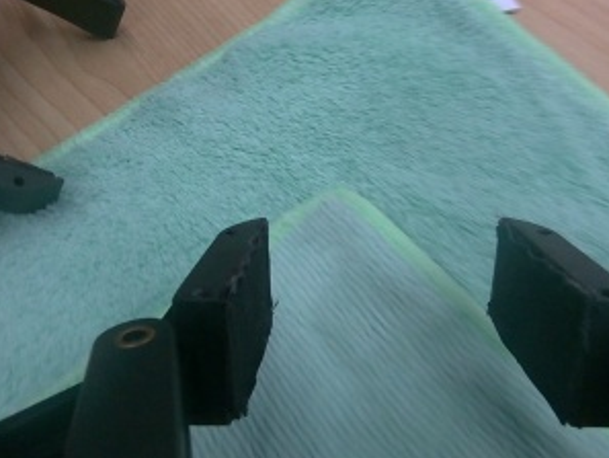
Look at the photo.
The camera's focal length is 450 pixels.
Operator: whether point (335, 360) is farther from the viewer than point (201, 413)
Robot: yes
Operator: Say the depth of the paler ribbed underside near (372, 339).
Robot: ~12.8 centimeters
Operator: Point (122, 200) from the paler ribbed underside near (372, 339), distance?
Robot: ~9.9 centimeters
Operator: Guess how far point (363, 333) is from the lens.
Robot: ~12.9 centimeters
